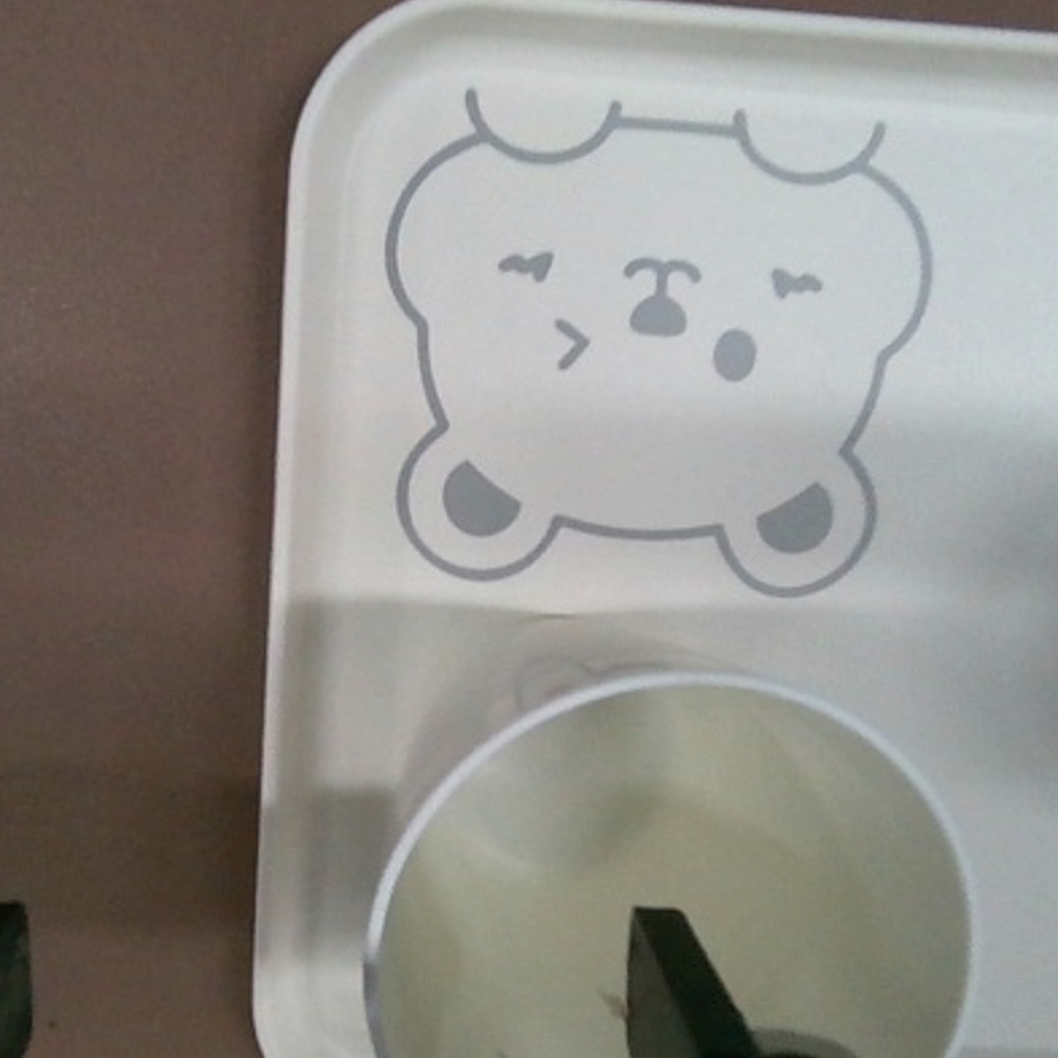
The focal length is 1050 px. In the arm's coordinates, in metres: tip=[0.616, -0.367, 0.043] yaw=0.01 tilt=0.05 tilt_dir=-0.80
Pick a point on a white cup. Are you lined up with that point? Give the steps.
White cup: pixel (604, 773)
Where the gripper would land: (334, 853)
Error right in the image ≈ 0.054 m
Error up in the image ≈ 0.015 m
Image right, in the arm's axes = (cos(yaw), sin(yaw)) = (cos(0.01), sin(0.01)) = (1.000, 0.010)
Image up, in the arm's axes = (-sin(yaw), cos(yaw)) = (-0.010, 1.000)
Move = error right * image right + error up * image up = 0.054 * (1.000, 0.010) + 0.015 * (-0.010, 1.000) = (0.054, 0.016) m
New position = tip + move = (0.616, -0.367) + (0.054, 0.016) = (0.670, -0.351) m
Length of the move = sqrt(0.054^2 + 0.016^2) = 0.056 m
Lined up (within 0.02 m)? 0.056 >= 0.02, so no
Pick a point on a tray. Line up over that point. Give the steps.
Tray: pixel (806, 345)
Where the gripper would land: (334, 853)
Error right in the image ≈ 0.093 m
Error up in the image ≈ 0.099 m
Image right, in the arm's axes = (cos(yaw), sin(yaw)) = (cos(0.01), sin(0.01)) = (1.000, 0.010)
Image up, in the arm's axes = (-sin(yaw), cos(yaw)) = (-0.010, 1.000)
Move = error right * image right + error up * image up = 0.093 * (1.000, 0.010) + 0.099 * (-0.010, 1.000) = (0.092, 0.100) m
New position = tip + move = (0.616, -0.367) + (0.092, 0.100) = (0.708, -0.267) m
Length of the move = sqrt(0.092^2 + 0.100^2) = 0.136 m
Lined up before the move (within 0.02 m)? 0.136 >= 0.02, so no
